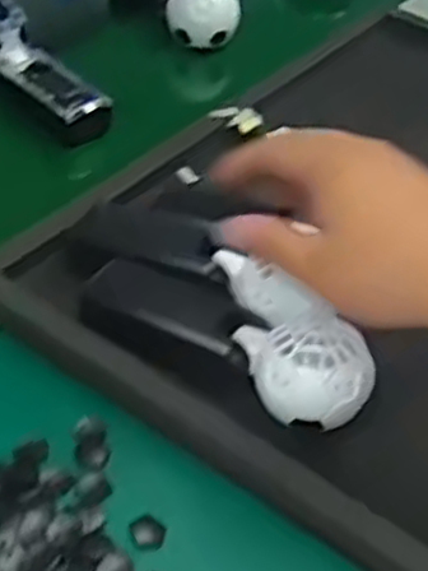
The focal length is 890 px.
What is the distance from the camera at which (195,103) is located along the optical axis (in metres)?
0.851

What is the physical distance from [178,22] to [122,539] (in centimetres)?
51.7

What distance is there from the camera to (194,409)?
0.479m

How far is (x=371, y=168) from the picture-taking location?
0.417 metres

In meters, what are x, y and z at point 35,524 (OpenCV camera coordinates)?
(-0.090, 0.120, 0.440)

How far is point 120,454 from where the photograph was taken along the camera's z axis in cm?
48.4

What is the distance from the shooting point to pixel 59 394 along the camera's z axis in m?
0.510

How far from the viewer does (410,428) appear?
1.778 feet

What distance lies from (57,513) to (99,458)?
0.138 feet

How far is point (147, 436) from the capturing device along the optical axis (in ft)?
1.623

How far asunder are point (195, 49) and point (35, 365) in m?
0.411

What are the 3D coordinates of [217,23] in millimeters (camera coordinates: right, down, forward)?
(2, -233, 816)

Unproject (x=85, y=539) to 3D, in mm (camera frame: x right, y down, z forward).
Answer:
(-64, 128, 440)

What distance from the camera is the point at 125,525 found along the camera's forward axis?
450mm

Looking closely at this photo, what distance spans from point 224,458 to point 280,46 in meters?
0.650

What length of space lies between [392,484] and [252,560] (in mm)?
134

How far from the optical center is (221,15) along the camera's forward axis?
0.818m
